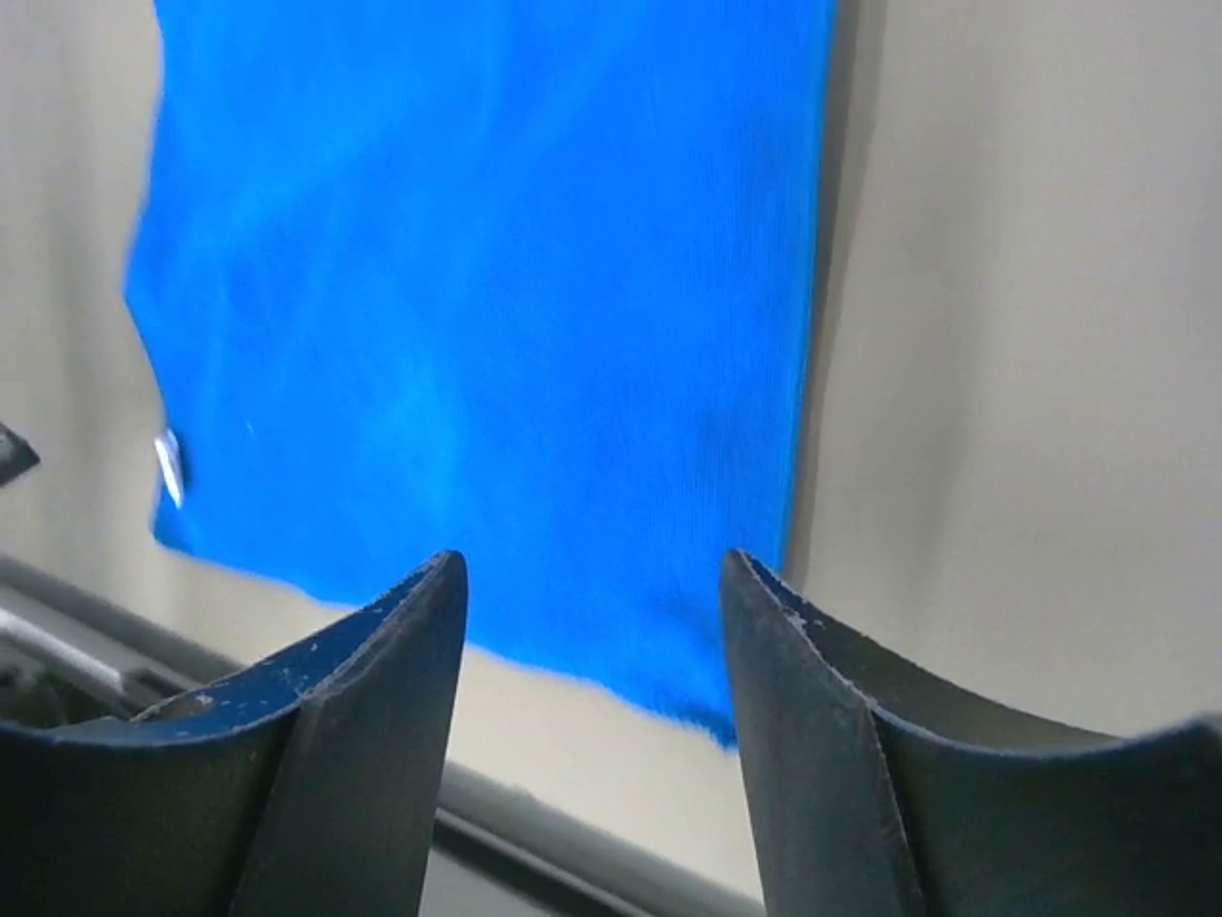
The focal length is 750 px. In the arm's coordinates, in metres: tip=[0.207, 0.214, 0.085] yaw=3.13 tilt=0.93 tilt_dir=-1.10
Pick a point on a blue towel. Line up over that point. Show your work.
Blue towel: pixel (472, 256)
Where the gripper would land: (726, 520)
Error right in the image ≈ -0.087 m
Error up in the image ≈ 0.079 m
Image right, in the arm's axes = (cos(yaw), sin(yaw)) = (cos(3.13), sin(3.13)) = (-1.000, 0.012)
Image up, in the arm's axes = (-sin(yaw), cos(yaw)) = (-0.012, -1.000)
Move = error right × image right + error up × image up = -0.087 × (-1.000, 0.012) + 0.079 × (-0.012, -1.000) = (0.086, -0.080) m
Goal = tip + move = (0.207, 0.214) + (0.086, -0.080) = (0.293, 0.134) m
Distance to move = √(0.086² + (-0.080)²) = 0.117 m
Already lined up (within 0.02 m)? 0.117 ≥ 0.02, so no
